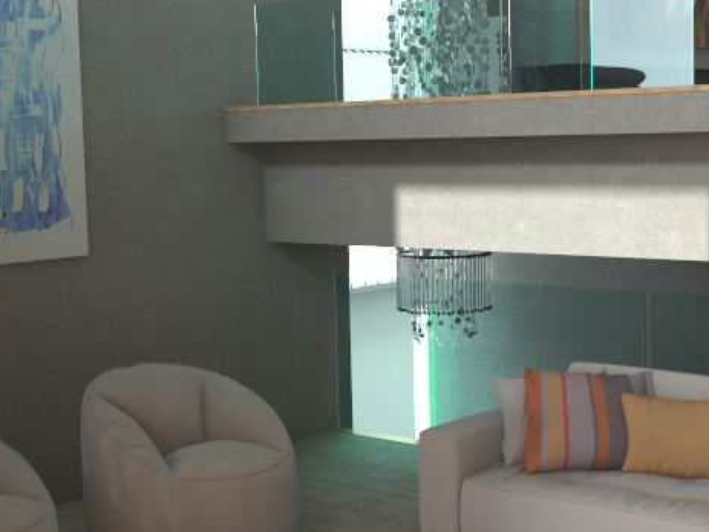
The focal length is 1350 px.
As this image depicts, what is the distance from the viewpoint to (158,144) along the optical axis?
714cm

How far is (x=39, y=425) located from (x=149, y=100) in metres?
1.77

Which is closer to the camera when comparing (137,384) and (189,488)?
(189,488)

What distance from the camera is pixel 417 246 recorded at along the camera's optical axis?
7.08 m

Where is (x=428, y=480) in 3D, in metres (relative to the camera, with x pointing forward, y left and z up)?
(5.61, -0.30, -0.89)

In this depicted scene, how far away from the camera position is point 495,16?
6.53 m

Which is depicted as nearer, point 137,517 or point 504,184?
point 137,517

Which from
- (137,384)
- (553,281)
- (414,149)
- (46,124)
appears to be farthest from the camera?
(553,281)

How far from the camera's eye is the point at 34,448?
21.7 feet

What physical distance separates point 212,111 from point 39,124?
1.17 meters

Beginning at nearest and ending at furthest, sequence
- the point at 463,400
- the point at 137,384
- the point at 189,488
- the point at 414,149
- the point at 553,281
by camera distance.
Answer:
the point at 189,488 → the point at 137,384 → the point at 414,149 → the point at 463,400 → the point at 553,281

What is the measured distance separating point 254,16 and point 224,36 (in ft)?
0.90

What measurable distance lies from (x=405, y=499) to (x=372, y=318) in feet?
5.07

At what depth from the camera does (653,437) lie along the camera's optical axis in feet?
18.0

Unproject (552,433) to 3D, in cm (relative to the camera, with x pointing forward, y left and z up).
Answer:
(552, -81, -68)

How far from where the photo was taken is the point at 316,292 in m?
8.14

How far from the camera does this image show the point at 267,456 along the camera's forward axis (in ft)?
18.8

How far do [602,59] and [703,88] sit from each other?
2.15 feet

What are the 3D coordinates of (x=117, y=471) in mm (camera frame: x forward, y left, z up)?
(5499, 965, -834)

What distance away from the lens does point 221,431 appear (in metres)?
6.00

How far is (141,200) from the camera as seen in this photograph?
707 cm

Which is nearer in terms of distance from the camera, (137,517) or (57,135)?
(137,517)

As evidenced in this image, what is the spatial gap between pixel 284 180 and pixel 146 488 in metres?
2.64
